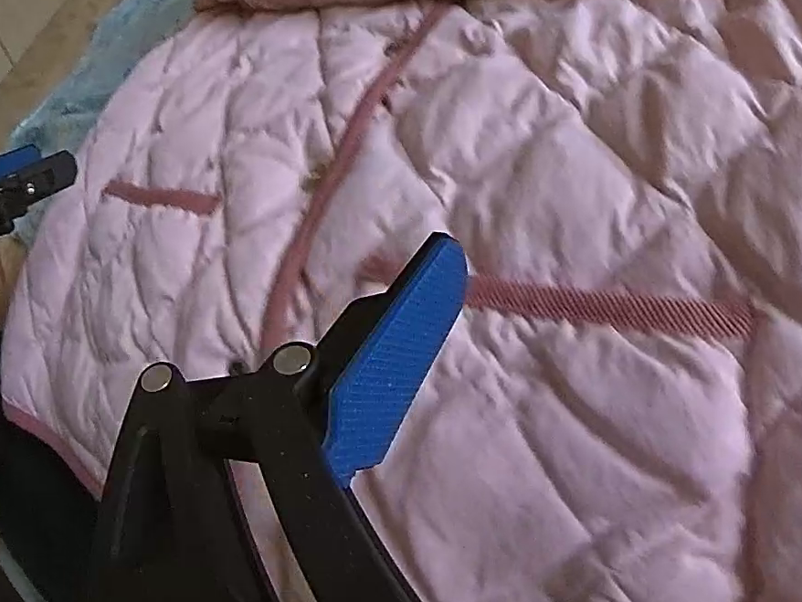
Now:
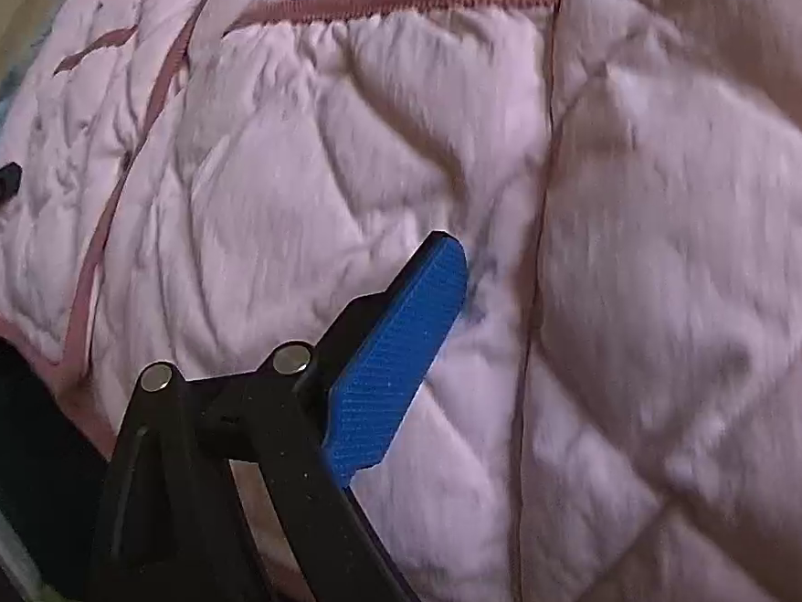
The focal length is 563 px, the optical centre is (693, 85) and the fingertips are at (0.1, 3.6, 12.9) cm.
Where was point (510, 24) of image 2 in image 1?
[716, 357]
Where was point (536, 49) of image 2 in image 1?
[738, 378]
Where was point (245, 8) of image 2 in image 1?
[378, 248]
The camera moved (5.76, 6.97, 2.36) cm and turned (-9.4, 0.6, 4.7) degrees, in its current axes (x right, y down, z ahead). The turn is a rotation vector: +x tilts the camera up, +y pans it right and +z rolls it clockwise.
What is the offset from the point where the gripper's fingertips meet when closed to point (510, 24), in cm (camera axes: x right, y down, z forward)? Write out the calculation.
Same point in image 1: (716, 357)
Lens distortion: too large to triangulate
Depth ≈ 13.9 cm
Right of the camera ≈ -4.7 cm
Down from the camera ≈ -1.6 cm
Offset = (right, down, depth) − fingertips = (-4.7, -1.6, 13.9) − (0.1, 3.6, 12.9) = (-4.8, -5.2, 1.0) cm
Is that point where the fingertips would close? no
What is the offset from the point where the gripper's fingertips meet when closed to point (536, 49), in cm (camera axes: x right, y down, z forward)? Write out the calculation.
Same point in image 1: (738, 378)
Lens distortion: too large to triangulate
Depth ≈ 13.5 cm
Right of the camera = (x − centre x) × depth / focal length = (536 − 693) × 13.5 / 563 = -3.8 cm
Down from the camera = (y − centre y) × depth / focal length = (49 − 85) × 13.5 / 563 = -0.9 cm
Offset = (right, down, depth) − fingertips = (-3.8, -0.9, 13.5) − (0.1, 3.6, 12.9) = (-3.9, -4.5, 0.6) cm
Is that point where the fingertips would close? no
